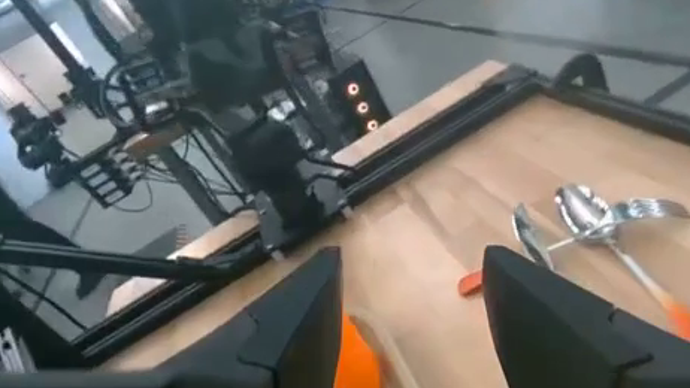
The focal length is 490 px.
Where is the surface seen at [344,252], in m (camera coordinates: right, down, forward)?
(0.000, 0.070, 0.578)

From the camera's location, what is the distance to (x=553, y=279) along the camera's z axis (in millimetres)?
82

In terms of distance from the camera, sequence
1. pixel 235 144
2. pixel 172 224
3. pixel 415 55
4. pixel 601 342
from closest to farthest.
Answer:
pixel 601 342, pixel 235 144, pixel 172 224, pixel 415 55

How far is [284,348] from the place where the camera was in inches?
2.45

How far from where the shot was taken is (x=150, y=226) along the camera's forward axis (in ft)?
11.102

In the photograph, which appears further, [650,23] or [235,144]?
[650,23]

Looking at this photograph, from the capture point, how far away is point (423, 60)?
343.3 centimetres

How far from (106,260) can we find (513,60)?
104.14 inches

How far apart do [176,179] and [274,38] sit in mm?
1602

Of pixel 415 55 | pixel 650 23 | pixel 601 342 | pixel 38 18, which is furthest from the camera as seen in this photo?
pixel 415 55

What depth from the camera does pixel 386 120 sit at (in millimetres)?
2699

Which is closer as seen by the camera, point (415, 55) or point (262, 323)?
point (262, 323)

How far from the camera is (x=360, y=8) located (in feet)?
16.874

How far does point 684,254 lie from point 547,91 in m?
0.330

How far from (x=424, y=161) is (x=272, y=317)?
597 mm

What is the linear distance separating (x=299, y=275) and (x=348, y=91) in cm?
255.9

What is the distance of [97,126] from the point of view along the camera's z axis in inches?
78.61

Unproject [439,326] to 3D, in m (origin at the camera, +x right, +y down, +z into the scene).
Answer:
(0.083, 0.115, 0.418)

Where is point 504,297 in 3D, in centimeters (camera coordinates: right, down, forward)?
(3.1, 2.0, 9.1)

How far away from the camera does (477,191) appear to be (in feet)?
1.783

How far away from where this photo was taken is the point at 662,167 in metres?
0.430

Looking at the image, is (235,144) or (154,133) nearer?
(154,133)

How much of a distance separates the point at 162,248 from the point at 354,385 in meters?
2.849
